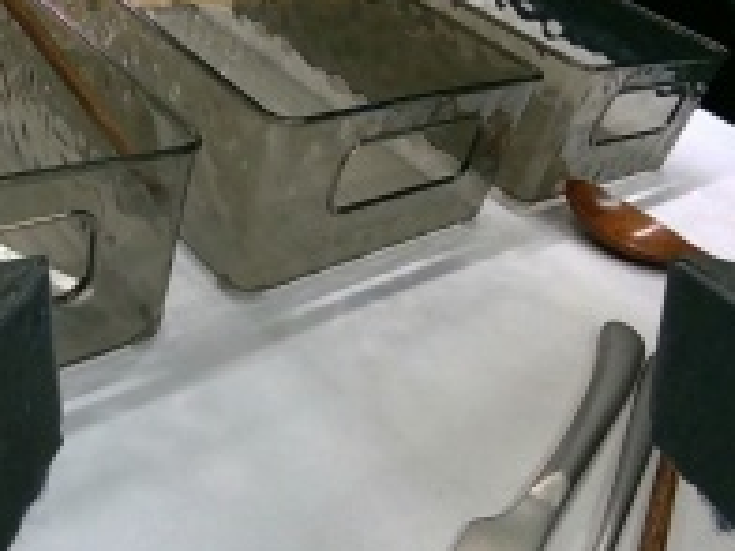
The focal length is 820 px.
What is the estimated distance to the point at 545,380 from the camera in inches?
12.44

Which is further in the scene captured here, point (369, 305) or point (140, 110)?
point (369, 305)

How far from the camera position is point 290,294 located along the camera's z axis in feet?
1.02

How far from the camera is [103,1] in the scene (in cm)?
30.9

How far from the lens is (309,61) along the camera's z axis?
0.47 metres

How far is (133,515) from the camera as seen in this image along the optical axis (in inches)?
8.59

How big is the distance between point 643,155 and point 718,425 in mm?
404

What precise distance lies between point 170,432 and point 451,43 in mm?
234

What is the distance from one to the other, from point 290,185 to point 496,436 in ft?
0.36

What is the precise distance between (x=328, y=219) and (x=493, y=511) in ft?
0.39

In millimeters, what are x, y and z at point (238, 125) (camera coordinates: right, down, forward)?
(-44, -50, 267)

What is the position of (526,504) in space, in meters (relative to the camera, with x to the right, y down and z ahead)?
(0.049, 0.071, 0.262)

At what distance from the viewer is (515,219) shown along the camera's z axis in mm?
408

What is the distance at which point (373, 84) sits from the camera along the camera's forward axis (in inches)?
17.10

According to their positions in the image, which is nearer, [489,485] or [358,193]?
[489,485]

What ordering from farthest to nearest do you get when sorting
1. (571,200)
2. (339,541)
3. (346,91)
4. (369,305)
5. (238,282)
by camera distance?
(346,91), (571,200), (369,305), (238,282), (339,541)

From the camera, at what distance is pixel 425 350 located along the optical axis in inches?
12.16

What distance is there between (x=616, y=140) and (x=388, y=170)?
6.67 inches

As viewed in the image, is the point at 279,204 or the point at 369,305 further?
the point at 369,305

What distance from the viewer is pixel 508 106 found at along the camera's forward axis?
0.34m

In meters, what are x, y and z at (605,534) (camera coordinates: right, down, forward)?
(0.073, 0.080, 0.261)

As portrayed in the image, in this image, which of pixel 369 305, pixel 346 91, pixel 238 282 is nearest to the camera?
pixel 238 282

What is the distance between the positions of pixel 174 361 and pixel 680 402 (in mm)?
195
